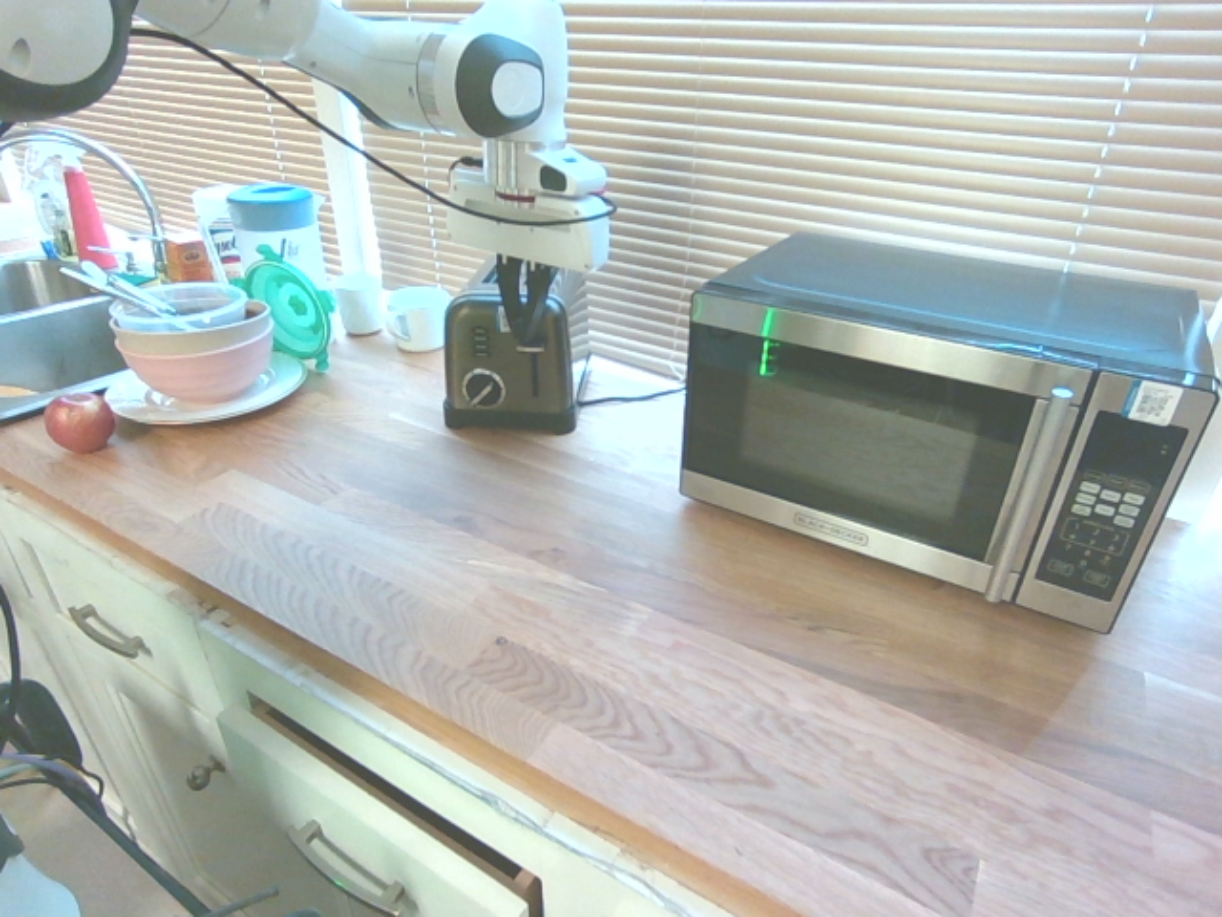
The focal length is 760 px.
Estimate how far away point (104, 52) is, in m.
0.36
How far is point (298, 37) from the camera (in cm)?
50.8
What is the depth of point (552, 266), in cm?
83.0
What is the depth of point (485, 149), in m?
0.77
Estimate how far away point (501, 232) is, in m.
0.83
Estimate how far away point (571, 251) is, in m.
0.79
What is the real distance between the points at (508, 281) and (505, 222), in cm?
6.7
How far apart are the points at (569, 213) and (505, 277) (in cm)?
12.6
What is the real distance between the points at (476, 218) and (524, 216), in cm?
6.5
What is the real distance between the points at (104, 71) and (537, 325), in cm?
52.5
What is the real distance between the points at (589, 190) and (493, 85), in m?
0.14
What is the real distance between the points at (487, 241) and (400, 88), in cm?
19.5
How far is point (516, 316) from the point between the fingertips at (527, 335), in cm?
2.6
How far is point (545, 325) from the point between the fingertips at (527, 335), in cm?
2.6
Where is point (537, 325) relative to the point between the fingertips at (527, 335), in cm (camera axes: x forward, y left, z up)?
-2.7, -1.4, 0.6
